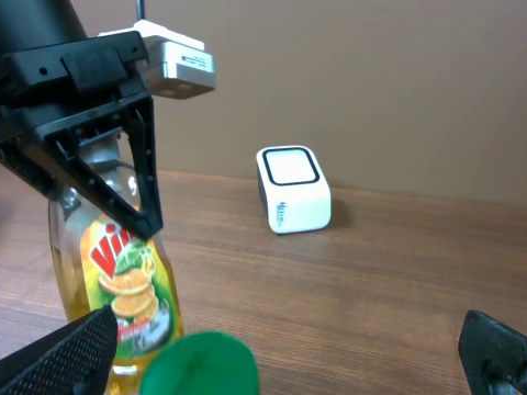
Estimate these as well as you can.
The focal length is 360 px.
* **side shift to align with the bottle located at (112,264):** left: 95 millimeters
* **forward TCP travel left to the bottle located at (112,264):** 86 millimeters
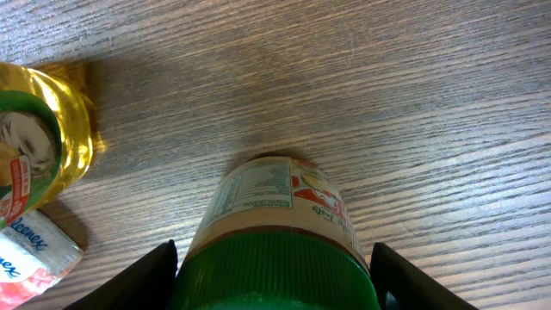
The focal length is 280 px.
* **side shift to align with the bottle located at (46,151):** left: 90 millimeters
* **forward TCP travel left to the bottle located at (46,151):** 28 millimeters
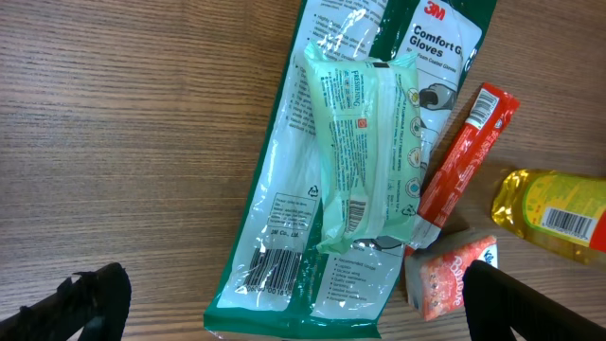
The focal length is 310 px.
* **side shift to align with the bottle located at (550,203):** right: 188 millimeters
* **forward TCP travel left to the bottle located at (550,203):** 128 millimeters
